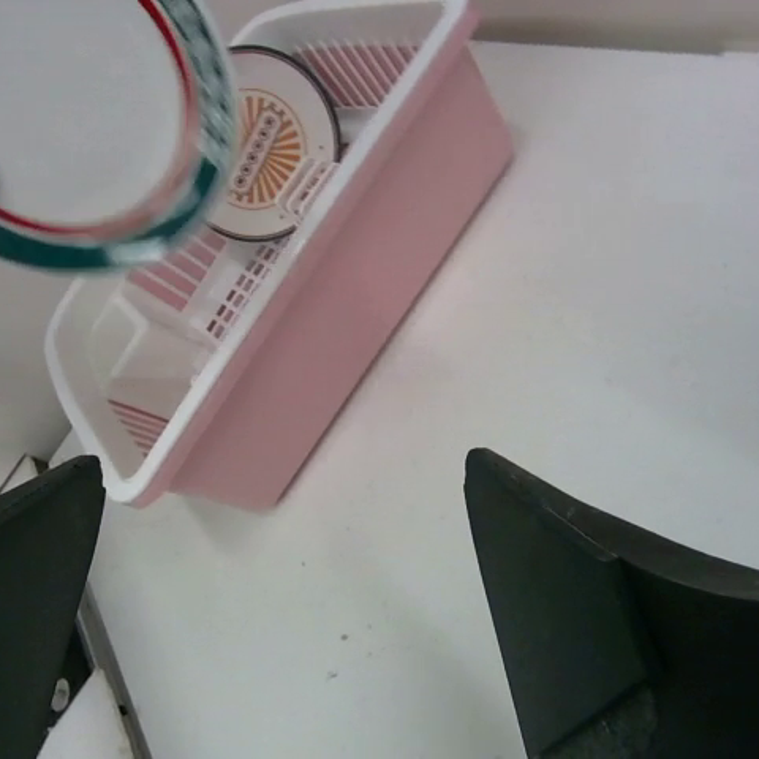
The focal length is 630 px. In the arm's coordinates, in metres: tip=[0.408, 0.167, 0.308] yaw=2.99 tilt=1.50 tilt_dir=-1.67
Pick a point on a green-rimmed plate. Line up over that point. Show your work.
Green-rimmed plate: pixel (92, 103)
Going straight down, the gripper lands at: (618, 651)
Offset right in the image: about -0.086 m
Offset up in the image: about 0.196 m
Image right, in the arm's axes = (cos(yaw), sin(yaw)) = (cos(2.99), sin(2.99)) = (-0.989, 0.151)
Image up, in the arm's axes = (-sin(yaw), cos(yaw)) = (-0.151, -0.989)
Move = offset right * image right + offset up * image up = -0.086 * (-0.989, 0.151) + 0.196 * (-0.151, -0.989) = (0.055, -0.207) m
Goal = tip + move = (0.408, 0.167) + (0.055, -0.207) = (0.463, -0.040) m
Length of the move = sqrt(0.055^2 + (-0.207)^2) = 0.214 m
Already lined up (within 0.02 m)? 0.214 >= 0.02, so no
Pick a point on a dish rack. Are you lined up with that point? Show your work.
Dish rack: pixel (241, 359)
Going straight down, the gripper lands at: (618, 651)
Offset right in the image: about -0.152 m
Offset up in the image: about 0.183 m
Image right, in the arm's axes = (cos(yaw), sin(yaw)) = (cos(2.99), sin(2.99)) = (-0.989, 0.151)
Image up, in the arm's axes = (-sin(yaw), cos(yaw)) = (-0.151, -0.989)
Move = offset right * image right + offset up * image up = -0.152 * (-0.989, 0.151) + 0.183 * (-0.151, -0.989) = (0.123, -0.204) m
Goal = tip + move = (0.408, 0.167) + (0.123, -0.204) = (0.531, -0.037) m
Length of the move = sqrt(0.123^2 + (-0.204)^2) = 0.238 m
Lined up (within 0.02 m)? 0.238 >= 0.02, so no
